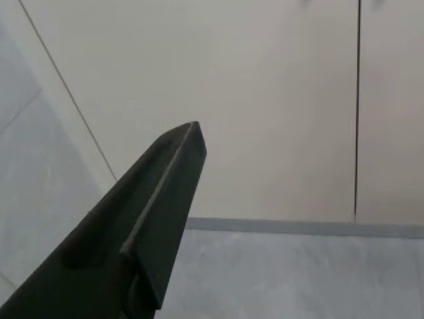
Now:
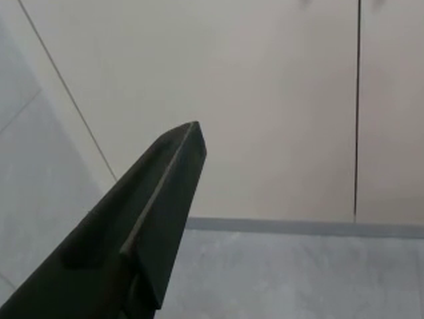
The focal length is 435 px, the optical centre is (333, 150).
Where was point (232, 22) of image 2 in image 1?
[232, 22]
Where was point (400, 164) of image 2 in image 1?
[400, 165]
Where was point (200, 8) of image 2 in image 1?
[200, 9]
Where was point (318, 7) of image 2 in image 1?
[317, 7]
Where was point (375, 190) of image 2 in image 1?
[375, 190]
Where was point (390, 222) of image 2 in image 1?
[390, 222]
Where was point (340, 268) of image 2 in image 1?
[340, 269]
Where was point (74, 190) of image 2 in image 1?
[74, 190]
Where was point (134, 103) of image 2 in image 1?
[134, 103]
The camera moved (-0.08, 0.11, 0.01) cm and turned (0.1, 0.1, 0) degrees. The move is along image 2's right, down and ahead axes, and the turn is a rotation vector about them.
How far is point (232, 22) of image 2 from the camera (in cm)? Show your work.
Same point in image 1: (232, 22)
Lens distortion: small
Without the rotation = (232, 22) rotated by (-0.1, -0.1, 0) degrees = (231, 23)
Shift in x = 231 - 232 = -1 px, too small to triangulate
Estimated depth ≈ 47.6 cm
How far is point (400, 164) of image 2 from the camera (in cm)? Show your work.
Same point in image 1: (400, 165)
Lens distortion: small
Without the rotation = (400, 165) rotated by (-0.1, -0.1, 0) degrees = (399, 166)
Shift in y = 166 - 164 = 2 px, too small to triangulate
Estimated depth ≈ 62.6 cm
